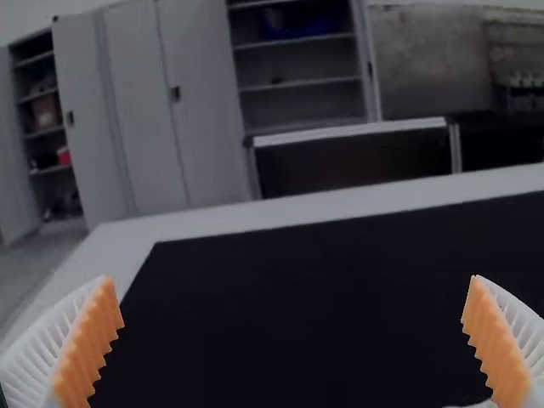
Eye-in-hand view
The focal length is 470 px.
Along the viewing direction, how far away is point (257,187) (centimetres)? The camera is 172.3 centimetres from point (257,187).
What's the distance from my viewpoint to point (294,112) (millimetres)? Looks like 3918 millimetres.
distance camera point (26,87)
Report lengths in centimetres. 349.8 centimetres, roughly.
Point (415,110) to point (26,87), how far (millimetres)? ~3647 millimetres
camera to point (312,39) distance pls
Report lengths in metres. Its depth is about 3.534 metres.
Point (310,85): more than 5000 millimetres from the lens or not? no
